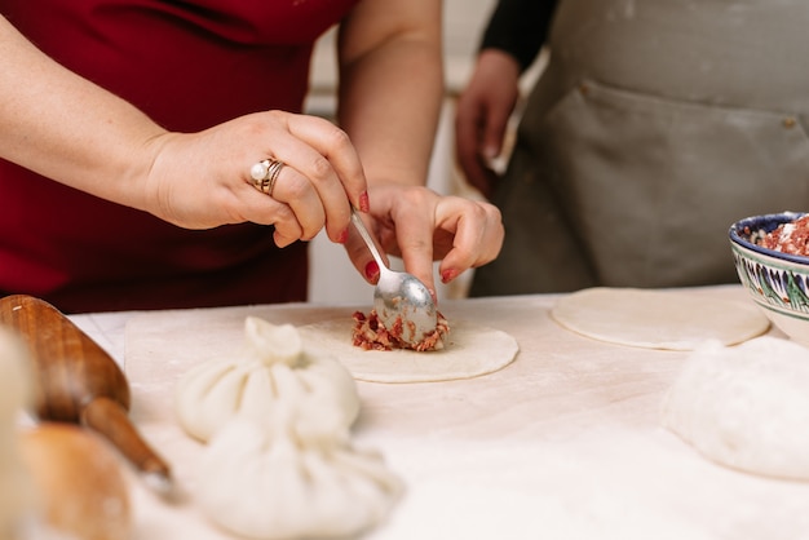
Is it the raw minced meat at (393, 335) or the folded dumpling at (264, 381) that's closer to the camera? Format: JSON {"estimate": "folded dumpling"}
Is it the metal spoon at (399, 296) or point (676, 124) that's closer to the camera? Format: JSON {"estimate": "metal spoon at (399, 296)"}
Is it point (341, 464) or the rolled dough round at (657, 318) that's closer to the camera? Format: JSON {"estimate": "point (341, 464)"}
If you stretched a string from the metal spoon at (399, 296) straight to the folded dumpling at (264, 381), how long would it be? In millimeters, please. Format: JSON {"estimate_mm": 135}
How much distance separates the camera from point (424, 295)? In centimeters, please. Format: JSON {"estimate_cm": 74.0}
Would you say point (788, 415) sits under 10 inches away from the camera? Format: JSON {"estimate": false}
